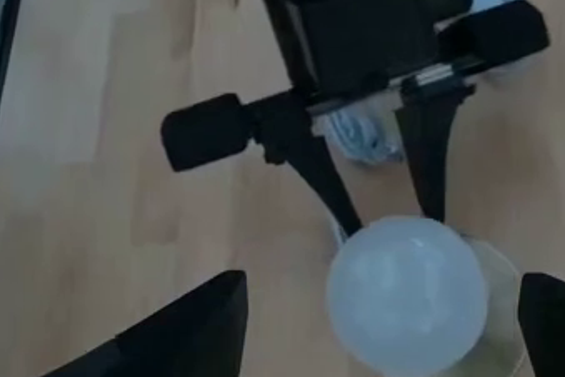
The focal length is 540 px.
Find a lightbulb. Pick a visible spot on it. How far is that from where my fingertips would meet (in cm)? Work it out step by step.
Where the fingertips would meet: pixel (381, 293), depth ~ 10.9 cm
Lightbulb: pixel (405, 282), depth ~ 19.4 cm
Ahead = object depth - fingertip depth = 19.4 - 10.9 = 8.5 cm
Right of the fingertips ~ 1.7 cm
Down from the fingertips ~ 1.1 cm
Straight-line distance = sqrt(ahead**2 + right**2 + down**2) = sqrt(8.5**2 + 1.7**2 + 1.1**2) = 8.7 cm
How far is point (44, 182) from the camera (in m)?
0.46
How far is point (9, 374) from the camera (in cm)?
41.0
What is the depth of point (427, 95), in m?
0.26
